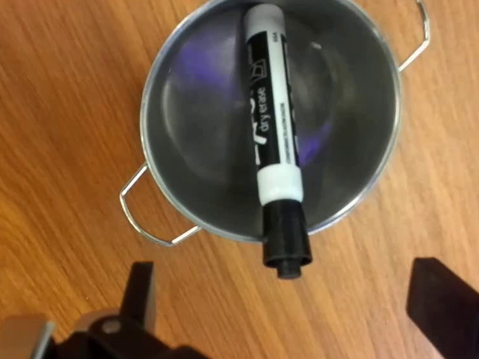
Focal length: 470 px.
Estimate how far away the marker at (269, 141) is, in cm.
18.3
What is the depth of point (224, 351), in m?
0.29
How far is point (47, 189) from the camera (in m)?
0.26
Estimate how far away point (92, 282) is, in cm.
27.6
